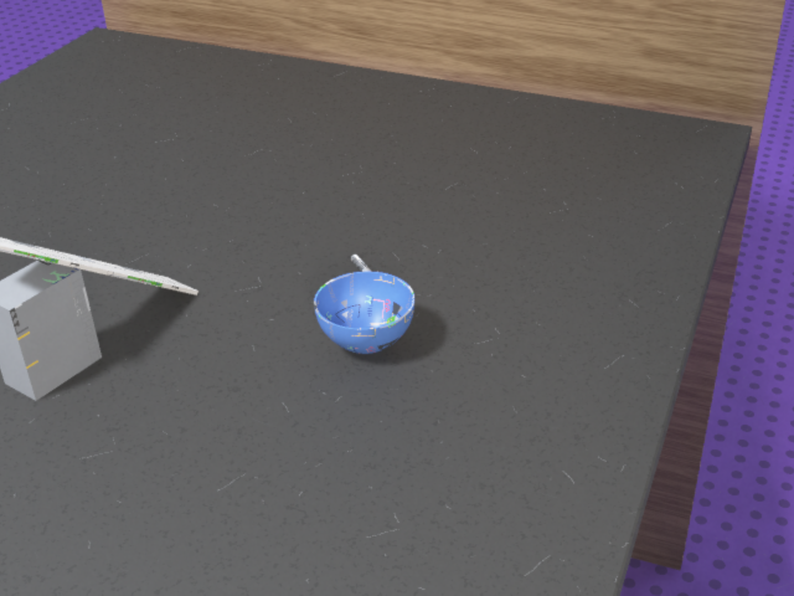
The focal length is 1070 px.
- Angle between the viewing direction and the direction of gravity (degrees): 55
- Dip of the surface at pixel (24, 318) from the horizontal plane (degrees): 90
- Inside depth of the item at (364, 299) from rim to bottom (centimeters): 4.4
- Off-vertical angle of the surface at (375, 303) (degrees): 34
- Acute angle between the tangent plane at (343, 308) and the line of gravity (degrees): 34
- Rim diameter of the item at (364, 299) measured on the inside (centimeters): 8.4
